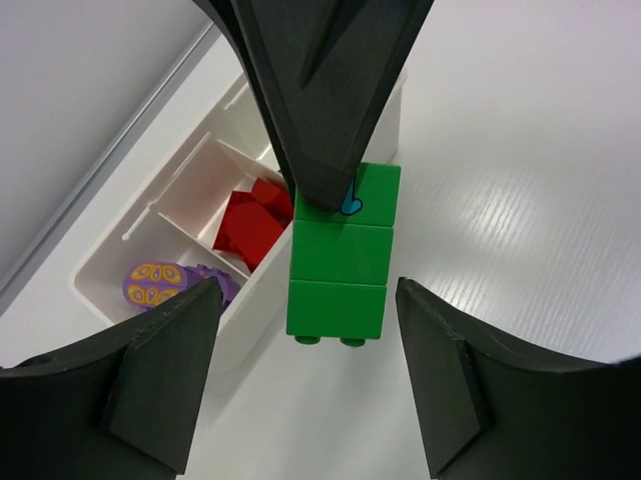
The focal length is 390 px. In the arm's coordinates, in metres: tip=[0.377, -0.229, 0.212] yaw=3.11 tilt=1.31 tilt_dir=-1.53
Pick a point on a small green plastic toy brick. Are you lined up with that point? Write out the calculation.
Small green plastic toy brick: at (324, 309)
Where the gripper would land if it went straight down: (380, 358)
Offset right in the picture ≈ 0.011 m (measured parallel to the ground, though from here the point appears left of the landing spot)
Offset up in the picture ≈ -0.013 m (measured parallel to the ground, though from here the point appears above the landing spot)
Picture right, in the arm's axes = (cos(yaw), sin(yaw)) = (cos(3.11), sin(3.11)) = (-1.000, 0.032)
Picture up, in the arm's axes = (-sin(yaw), cos(yaw)) = (-0.032, -1.000)
Move = offset right × picture right + offset up × picture up = 0.011 × (-1.000, 0.032) + (-0.013) × (-0.032, -1.000) = (-0.011, 0.013) m
Target = tip + move = (0.377, -0.229) + (-0.011, 0.013) = (0.366, -0.216) m
Distance to move = √((-0.011)² + 0.013²) = 0.017 m
Lined up (within 0.02 m)? 0.017 < 0.02, so yes
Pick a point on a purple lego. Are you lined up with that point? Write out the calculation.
Purple lego: at (152, 282)
Where the gripper would land if it went straight down: (380, 358)
Offset right in the picture ≈ -0.174 m
Offset up in the picture ≈ 0.060 m
Picture right, in the arm's axes = (cos(yaw), sin(yaw)) = (cos(3.11), sin(3.11)) = (-1.000, 0.032)
Picture up, in the arm's axes = (-sin(yaw), cos(yaw)) = (-0.032, -1.000)
Move = offset right × picture right + offset up × picture up = -0.174 × (-1.000, 0.032) + 0.060 × (-0.032, -1.000) = (0.172, -0.066) m
Target = tip + move = (0.377, -0.229) + (0.172, -0.066) = (0.549, -0.295) m
Distance to move = √(0.172² + (-0.066)²) = 0.184 m
Lined up (within 0.02 m)? 0.184 ≥ 0.02, so no
